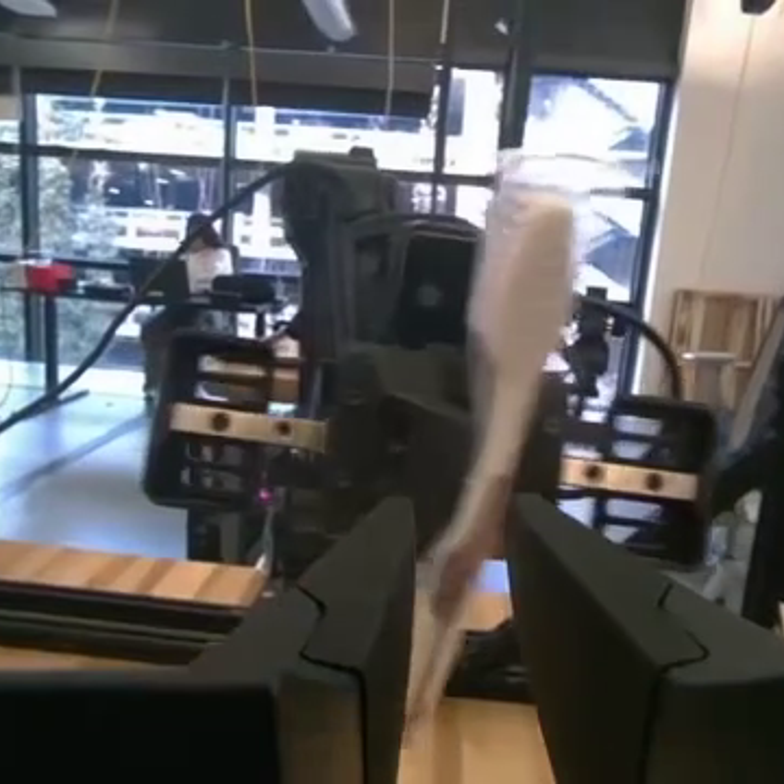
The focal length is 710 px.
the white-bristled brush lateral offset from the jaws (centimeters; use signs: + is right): +1.0
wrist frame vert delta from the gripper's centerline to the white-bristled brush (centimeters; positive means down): -2.5
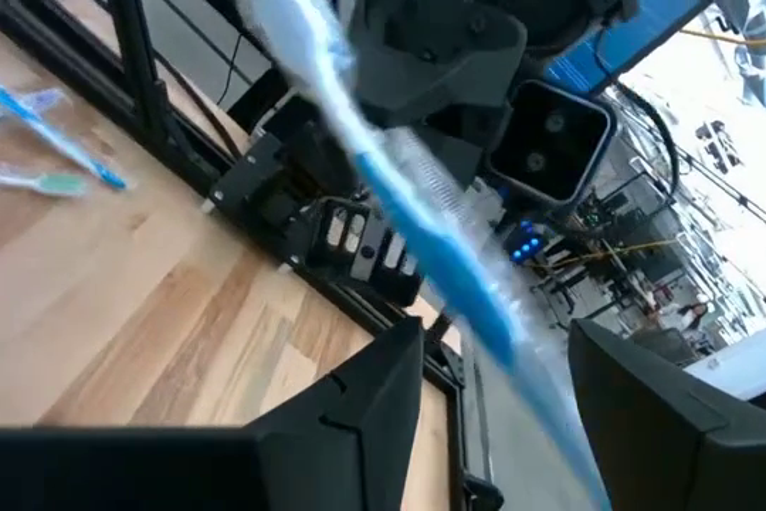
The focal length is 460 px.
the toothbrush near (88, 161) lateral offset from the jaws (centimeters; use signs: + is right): -32.8
